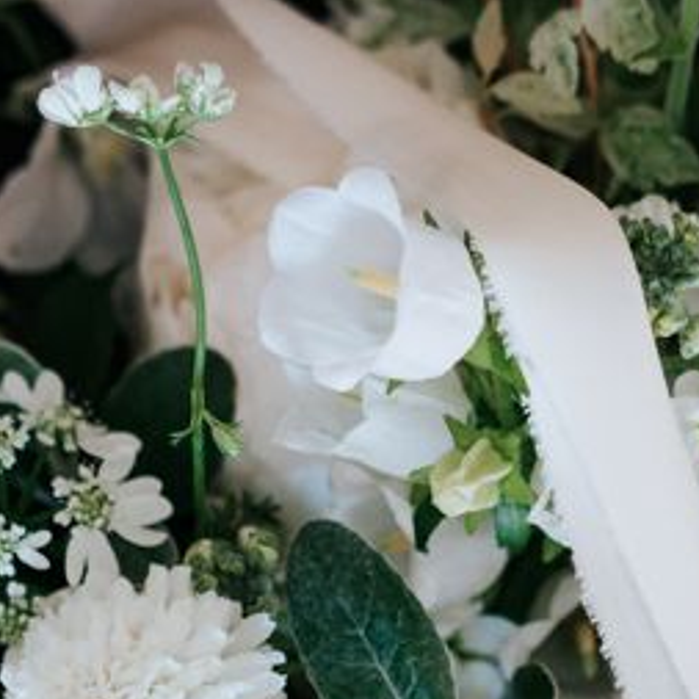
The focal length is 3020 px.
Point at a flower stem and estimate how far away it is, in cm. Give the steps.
Position in the image: (197, 341)
Endpoints: (161, 145), (203, 537)
Size in pixels = √((203 − 161)² + (537 − 145)²) = 394 px
Actual size ≈ 7.2 cm
Distance from the camera = focal length × actual size ÷ size in pixels = 3020 × 7.2 ÷ 394 = 55.2 cm
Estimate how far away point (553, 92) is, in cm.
61.3
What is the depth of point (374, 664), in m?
0.57
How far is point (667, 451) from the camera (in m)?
0.56
